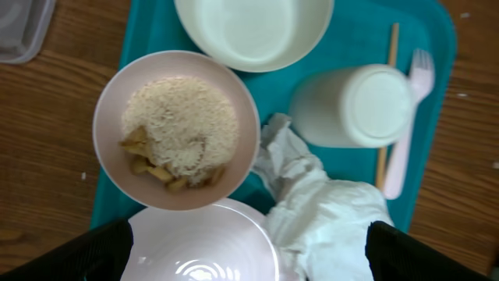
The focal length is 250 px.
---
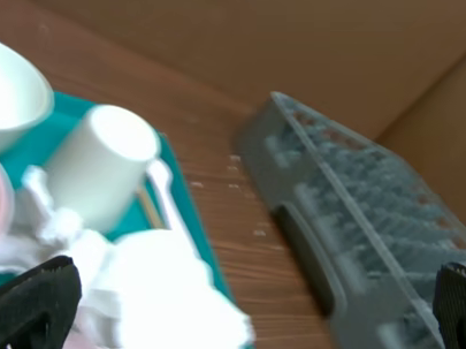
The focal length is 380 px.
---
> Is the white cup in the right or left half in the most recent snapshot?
Left
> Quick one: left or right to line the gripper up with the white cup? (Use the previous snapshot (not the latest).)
Right
